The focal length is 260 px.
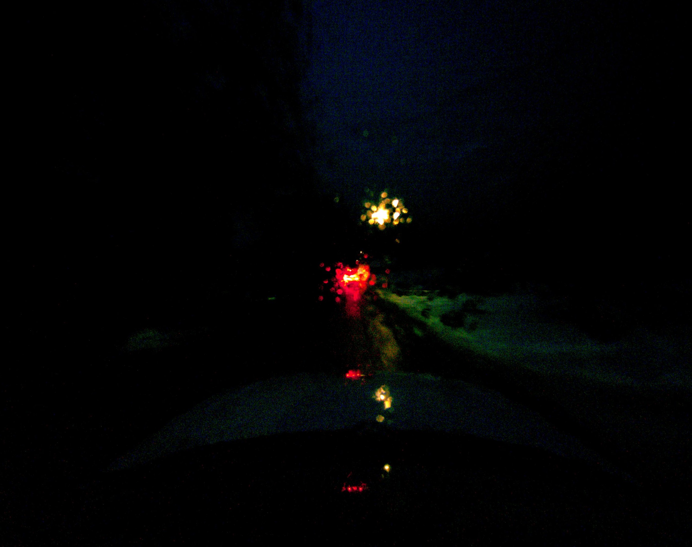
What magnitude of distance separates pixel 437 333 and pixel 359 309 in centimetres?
521

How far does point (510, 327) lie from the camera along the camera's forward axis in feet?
20.4

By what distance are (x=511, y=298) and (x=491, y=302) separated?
67.3 inches

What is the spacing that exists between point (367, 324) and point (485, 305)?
520 centimetres

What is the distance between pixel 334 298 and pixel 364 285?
57.0 meters

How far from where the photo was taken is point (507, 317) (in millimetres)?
7679

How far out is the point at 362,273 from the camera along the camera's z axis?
72.5 meters

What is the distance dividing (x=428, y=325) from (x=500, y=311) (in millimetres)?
3393

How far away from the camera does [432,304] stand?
11390mm

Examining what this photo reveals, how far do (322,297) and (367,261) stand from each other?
55567mm

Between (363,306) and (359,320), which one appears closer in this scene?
(359,320)

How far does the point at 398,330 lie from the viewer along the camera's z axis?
7022 mm

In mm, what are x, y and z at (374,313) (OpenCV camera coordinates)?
(902, 1540, 9717)

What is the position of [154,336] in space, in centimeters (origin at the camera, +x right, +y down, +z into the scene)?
(-498, 160, 657)

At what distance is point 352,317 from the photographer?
8.99 m

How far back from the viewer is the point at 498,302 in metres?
11.0

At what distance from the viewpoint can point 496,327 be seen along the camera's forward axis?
6289 mm

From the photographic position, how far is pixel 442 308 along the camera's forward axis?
9.92m

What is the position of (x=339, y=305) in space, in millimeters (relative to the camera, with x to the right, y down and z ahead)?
(-546, 1583, 12411)
